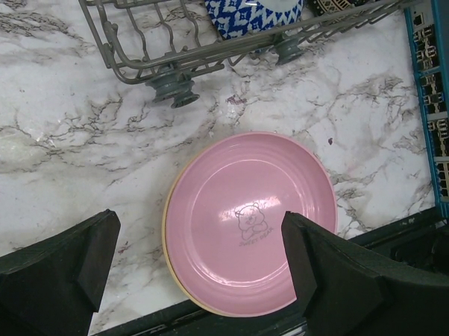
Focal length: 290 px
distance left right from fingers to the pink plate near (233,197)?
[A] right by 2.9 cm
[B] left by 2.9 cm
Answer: [A] right by 2.9 cm
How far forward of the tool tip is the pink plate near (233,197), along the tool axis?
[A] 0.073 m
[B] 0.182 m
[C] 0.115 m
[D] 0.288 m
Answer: [C] 0.115 m
